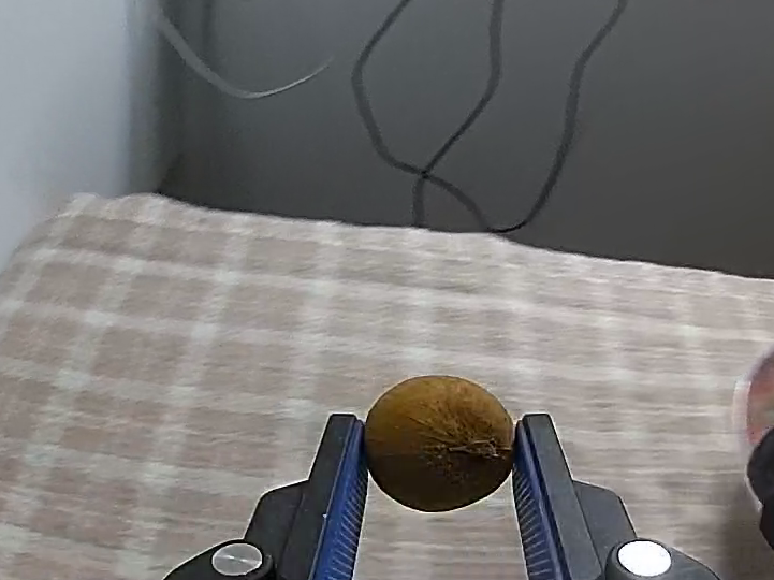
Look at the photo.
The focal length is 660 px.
### Determine whether the small round dull-yellow fruit is narrower than 5.5 centimetres. (yes/no)
Yes.

### Quick one: depth of the small round dull-yellow fruit in centimetres?
10.9

